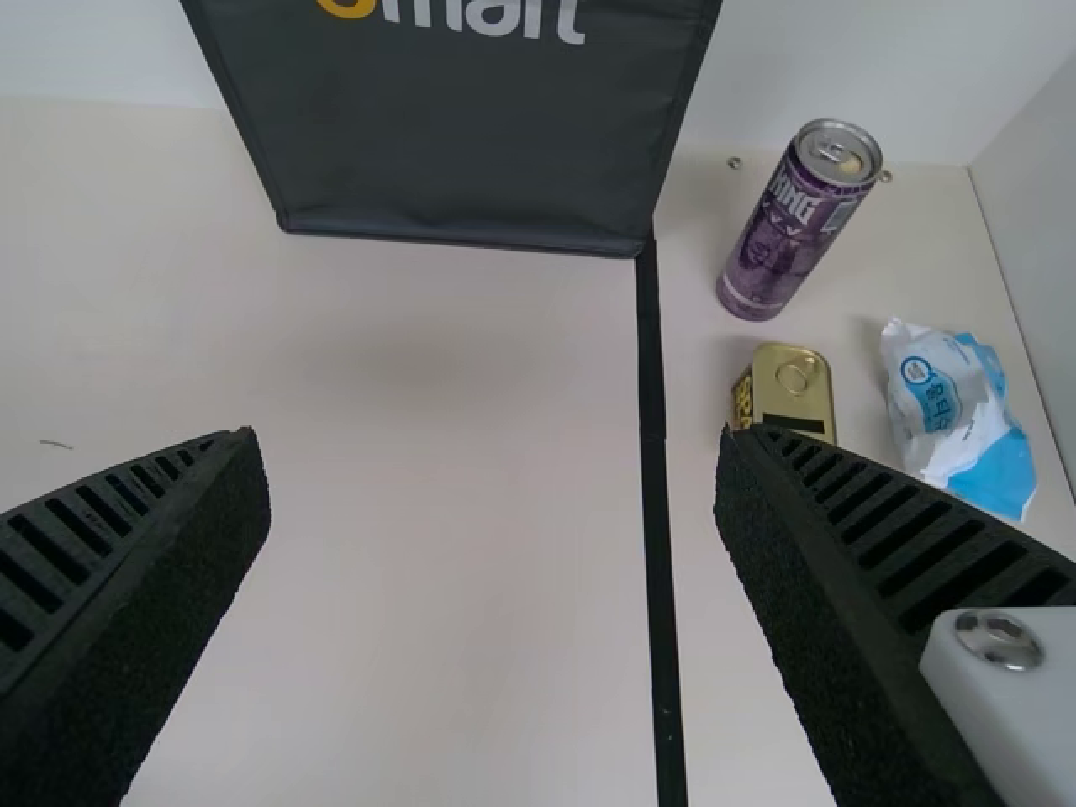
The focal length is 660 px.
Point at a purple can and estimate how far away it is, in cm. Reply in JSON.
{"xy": [799, 219], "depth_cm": 41.6}
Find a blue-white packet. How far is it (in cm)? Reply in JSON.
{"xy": [959, 414], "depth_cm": 43.4}
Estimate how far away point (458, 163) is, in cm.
45.9
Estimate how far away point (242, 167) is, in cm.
54.9
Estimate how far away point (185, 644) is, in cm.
8.5
